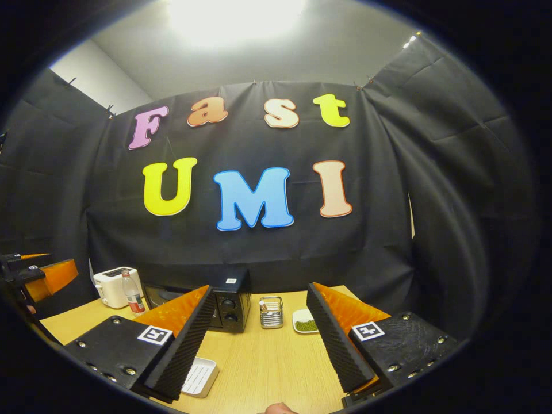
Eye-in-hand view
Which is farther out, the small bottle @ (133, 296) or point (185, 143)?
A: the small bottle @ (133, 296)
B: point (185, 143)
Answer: B
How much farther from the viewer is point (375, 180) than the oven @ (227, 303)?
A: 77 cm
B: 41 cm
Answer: B
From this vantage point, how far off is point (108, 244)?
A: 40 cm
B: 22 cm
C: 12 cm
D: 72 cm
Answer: D
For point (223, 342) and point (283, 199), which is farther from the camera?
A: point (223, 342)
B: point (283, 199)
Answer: B
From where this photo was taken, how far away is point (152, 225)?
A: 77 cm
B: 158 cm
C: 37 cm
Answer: A
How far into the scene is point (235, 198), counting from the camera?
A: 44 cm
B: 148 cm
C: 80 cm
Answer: C
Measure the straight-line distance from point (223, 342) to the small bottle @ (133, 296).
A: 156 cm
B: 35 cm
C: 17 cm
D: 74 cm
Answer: B
